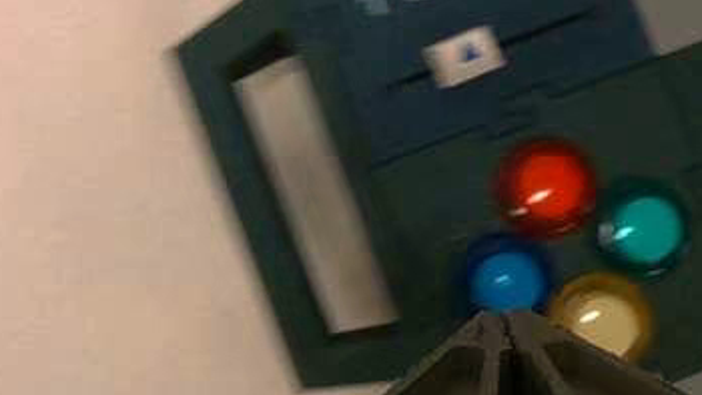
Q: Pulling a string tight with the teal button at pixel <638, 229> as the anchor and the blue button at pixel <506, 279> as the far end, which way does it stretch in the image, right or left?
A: left
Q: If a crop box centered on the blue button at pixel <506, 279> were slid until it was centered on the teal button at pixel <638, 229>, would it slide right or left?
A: right
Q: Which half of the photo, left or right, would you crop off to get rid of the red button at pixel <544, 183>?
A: right
